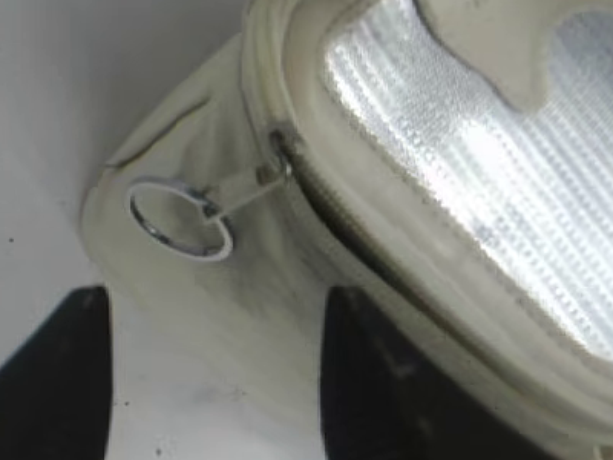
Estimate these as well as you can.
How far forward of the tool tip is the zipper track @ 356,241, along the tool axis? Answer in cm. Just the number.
4.1
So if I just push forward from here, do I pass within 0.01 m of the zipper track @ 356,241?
no
